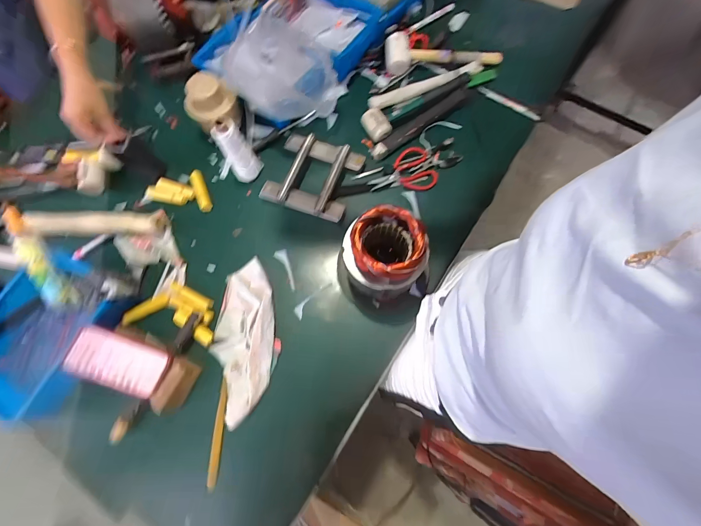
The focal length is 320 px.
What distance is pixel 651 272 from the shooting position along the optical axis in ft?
0.603

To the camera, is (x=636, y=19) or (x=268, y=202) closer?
(x=268, y=202)

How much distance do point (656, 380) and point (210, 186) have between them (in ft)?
2.640

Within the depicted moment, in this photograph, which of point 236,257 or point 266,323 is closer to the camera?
point 266,323

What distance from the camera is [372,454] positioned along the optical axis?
111.7 centimetres

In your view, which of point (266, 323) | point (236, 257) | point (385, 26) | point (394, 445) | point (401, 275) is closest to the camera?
point (401, 275)

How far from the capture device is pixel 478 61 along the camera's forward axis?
0.821 m

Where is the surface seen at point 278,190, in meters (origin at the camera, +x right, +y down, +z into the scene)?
(-0.166, -0.166, 0.730)

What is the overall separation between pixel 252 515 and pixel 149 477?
0.197m

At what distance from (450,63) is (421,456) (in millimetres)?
1004

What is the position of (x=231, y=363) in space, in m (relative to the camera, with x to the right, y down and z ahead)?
(-0.237, 0.201, 0.633)

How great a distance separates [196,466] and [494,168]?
893 millimetres

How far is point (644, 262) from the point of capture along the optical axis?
0.188 meters

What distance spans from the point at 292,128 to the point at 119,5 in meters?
0.469

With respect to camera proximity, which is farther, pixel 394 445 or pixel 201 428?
pixel 394 445

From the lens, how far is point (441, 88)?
30.57 inches

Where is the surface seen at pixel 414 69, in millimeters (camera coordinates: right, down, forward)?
(167, -502, 824)

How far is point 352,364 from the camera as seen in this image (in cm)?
76.5

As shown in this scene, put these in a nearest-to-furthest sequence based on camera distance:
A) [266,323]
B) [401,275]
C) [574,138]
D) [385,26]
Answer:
[401,275], [266,323], [385,26], [574,138]

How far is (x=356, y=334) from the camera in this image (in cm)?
78.0

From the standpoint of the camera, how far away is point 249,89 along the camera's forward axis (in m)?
0.677

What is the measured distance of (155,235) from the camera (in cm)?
70.5

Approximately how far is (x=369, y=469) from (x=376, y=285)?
0.867 metres
